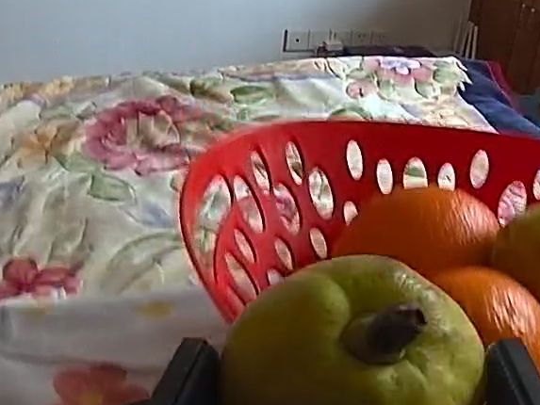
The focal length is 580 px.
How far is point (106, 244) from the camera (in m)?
0.745
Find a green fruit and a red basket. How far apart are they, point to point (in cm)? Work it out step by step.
Green fruit: pixel (349, 368), depth ≈ 9.0 cm
Red basket: pixel (265, 202), depth ≈ 29.9 cm
Difference in the image plane ≈ 5.3 cm
Depth difference = 29.9 - 9.0 = 20.9 cm
Distance = √(difference in the image plane² + depth difference²) = √(5.3² + 20.9²) = 21.6 cm
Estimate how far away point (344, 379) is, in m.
0.089
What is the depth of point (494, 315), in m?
0.209
